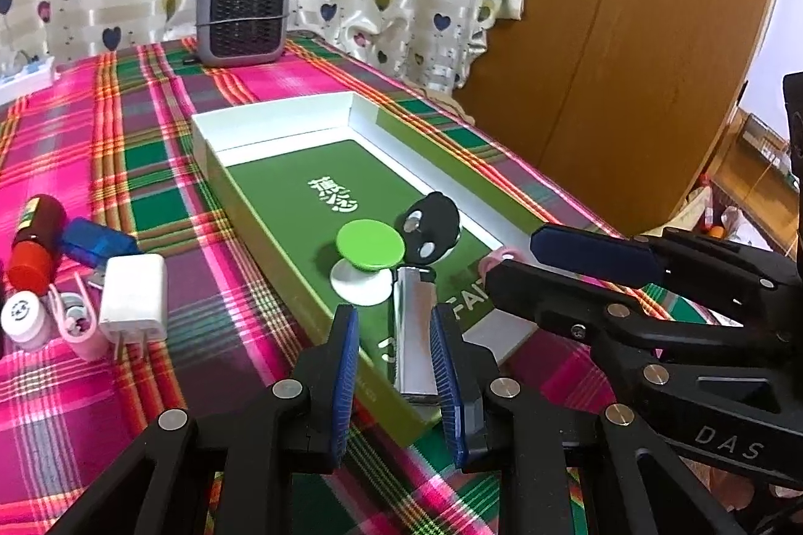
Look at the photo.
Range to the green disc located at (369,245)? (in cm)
18.2 centimeters
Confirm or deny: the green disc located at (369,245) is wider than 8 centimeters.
no
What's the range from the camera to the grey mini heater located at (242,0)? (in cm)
37.4 centimeters
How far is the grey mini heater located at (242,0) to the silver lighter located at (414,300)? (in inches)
15.8 inches
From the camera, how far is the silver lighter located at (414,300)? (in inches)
7.3 inches
